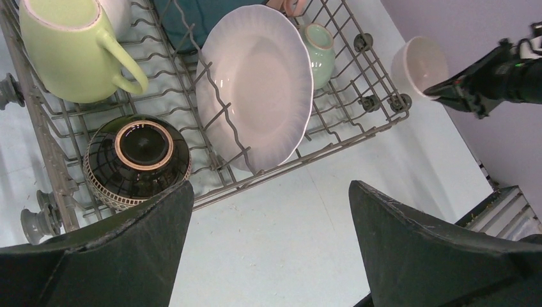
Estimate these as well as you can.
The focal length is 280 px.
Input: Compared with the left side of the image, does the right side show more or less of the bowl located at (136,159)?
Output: less
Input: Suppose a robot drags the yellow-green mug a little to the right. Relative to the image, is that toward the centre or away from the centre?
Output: toward the centre
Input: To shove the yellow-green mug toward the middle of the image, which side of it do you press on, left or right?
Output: left
